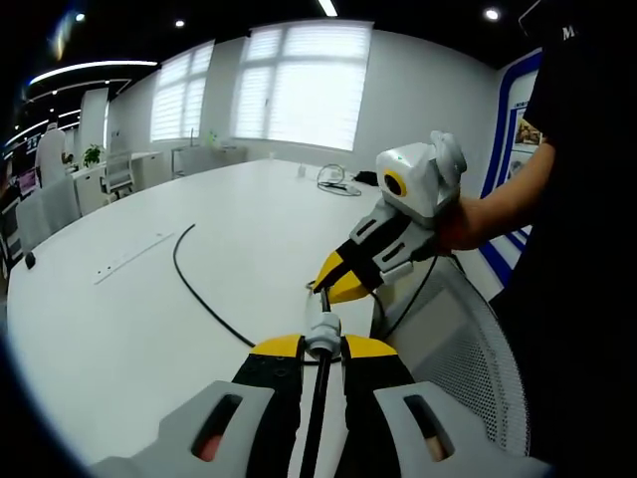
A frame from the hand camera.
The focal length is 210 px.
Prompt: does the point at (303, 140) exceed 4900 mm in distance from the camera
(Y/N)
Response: N

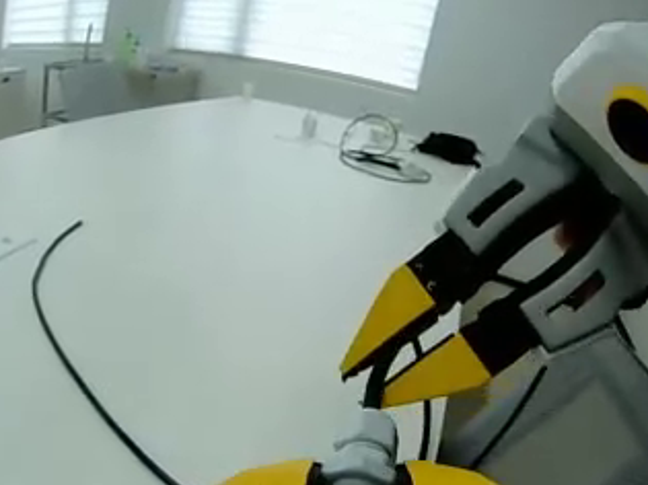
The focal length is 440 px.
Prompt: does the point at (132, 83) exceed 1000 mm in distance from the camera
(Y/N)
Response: Y

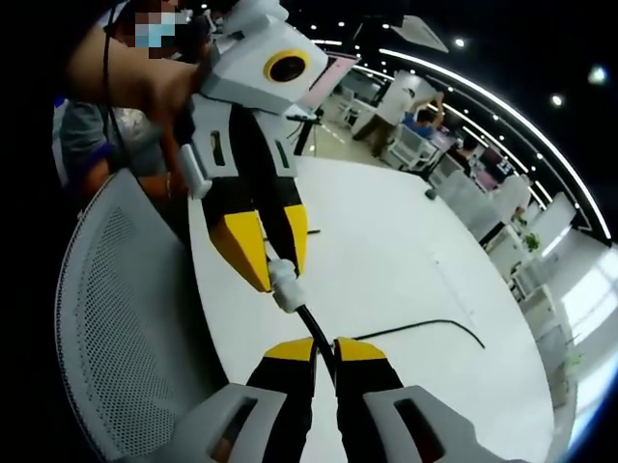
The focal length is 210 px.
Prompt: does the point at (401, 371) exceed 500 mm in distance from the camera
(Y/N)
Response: N

